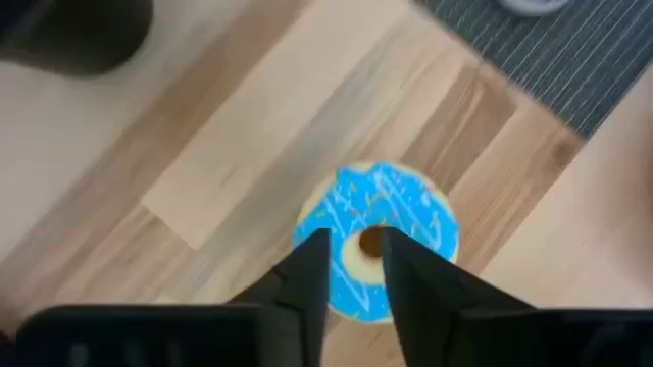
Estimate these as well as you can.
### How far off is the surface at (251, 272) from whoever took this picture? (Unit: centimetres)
18.2 centimetres

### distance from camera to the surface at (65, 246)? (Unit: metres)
0.179 metres

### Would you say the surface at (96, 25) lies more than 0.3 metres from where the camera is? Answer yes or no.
no

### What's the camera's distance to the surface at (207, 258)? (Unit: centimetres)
18.1 centimetres

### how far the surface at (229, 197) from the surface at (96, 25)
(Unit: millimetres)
99 millimetres

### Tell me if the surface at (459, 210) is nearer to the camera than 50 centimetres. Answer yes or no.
yes

